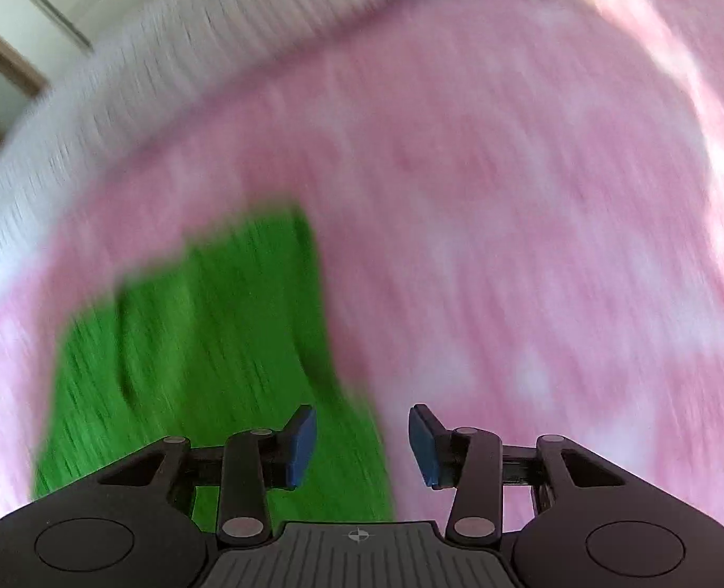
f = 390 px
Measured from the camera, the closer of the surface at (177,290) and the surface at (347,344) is the surface at (347,344).
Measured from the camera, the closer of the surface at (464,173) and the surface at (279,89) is the surface at (464,173).
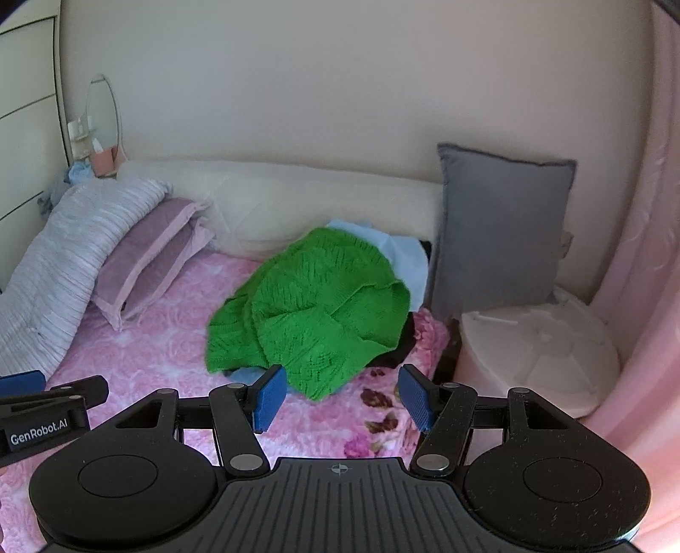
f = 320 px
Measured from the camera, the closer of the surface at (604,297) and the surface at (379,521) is the surface at (379,521).
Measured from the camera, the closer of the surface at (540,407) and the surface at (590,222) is the surface at (540,407).
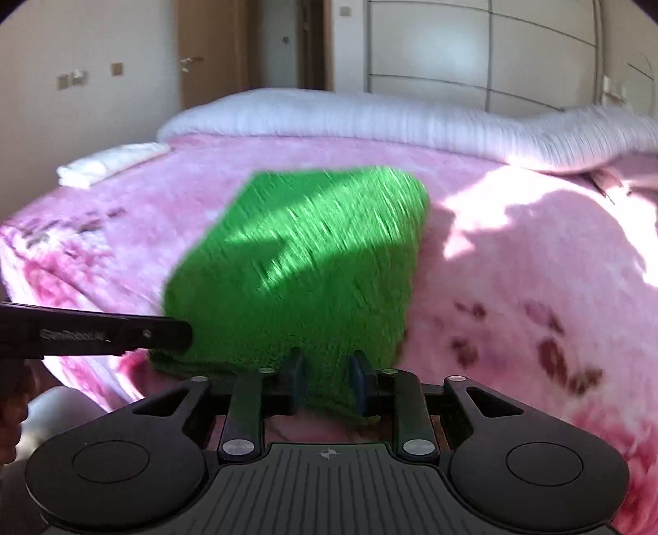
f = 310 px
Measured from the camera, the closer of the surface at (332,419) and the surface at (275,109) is the surface at (332,419).
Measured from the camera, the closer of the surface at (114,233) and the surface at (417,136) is the surface at (114,233).
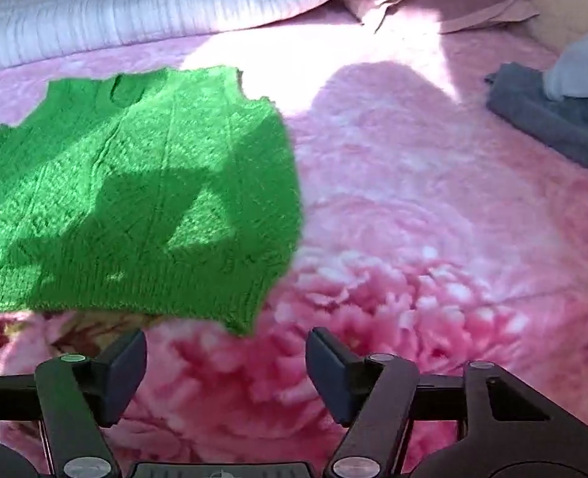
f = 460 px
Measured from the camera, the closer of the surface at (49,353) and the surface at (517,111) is the surface at (49,353).
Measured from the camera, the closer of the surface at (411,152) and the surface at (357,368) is the surface at (357,368).
